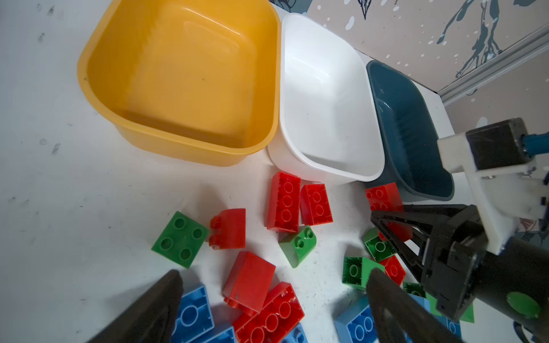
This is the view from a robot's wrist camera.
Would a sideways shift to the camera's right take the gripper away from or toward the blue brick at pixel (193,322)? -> away from
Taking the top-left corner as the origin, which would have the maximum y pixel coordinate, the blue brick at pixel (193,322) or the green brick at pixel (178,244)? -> the blue brick
